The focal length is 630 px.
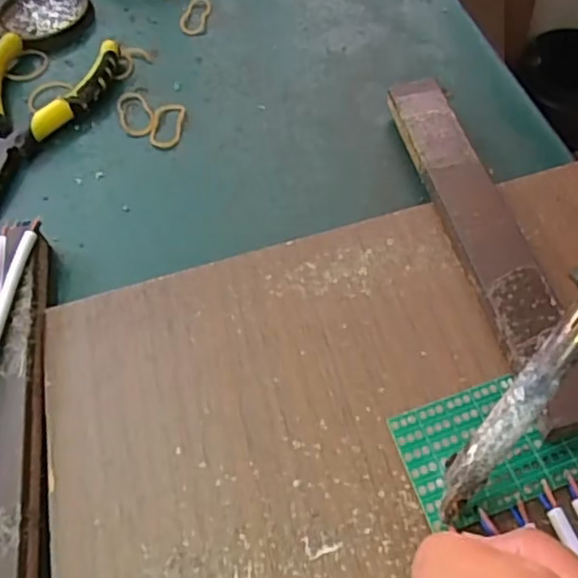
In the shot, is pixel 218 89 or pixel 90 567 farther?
pixel 218 89

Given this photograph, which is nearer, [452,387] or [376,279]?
[452,387]

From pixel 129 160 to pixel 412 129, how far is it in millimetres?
168

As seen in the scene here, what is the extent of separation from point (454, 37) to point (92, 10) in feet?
0.852

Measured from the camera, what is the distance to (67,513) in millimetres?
277

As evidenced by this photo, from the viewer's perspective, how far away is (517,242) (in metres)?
0.300

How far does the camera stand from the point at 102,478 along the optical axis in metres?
0.283

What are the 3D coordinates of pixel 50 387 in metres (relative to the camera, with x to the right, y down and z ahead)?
(-0.108, 0.043, 0.305)

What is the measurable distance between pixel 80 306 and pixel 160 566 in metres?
0.128

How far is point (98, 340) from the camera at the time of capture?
1.028 ft

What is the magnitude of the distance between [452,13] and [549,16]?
76.5 centimetres

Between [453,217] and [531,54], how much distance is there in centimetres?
92.8

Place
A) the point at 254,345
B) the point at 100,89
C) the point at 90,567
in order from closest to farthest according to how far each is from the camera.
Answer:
the point at 90,567, the point at 254,345, the point at 100,89

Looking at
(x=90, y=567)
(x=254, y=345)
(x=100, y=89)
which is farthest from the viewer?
(x=100, y=89)

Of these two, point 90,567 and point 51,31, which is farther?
point 51,31

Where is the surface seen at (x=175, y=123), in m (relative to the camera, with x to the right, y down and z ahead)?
(-0.070, -0.104, 0.387)

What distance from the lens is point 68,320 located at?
0.321m

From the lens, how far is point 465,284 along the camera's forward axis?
0.308 m

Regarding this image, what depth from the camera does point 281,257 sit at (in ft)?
1.073

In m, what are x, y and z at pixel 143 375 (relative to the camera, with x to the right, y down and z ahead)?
(-0.066, 0.038, 0.303)

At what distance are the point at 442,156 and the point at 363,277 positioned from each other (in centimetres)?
8.0

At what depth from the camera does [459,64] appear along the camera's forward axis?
0.389m

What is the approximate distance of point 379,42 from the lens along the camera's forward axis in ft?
1.331
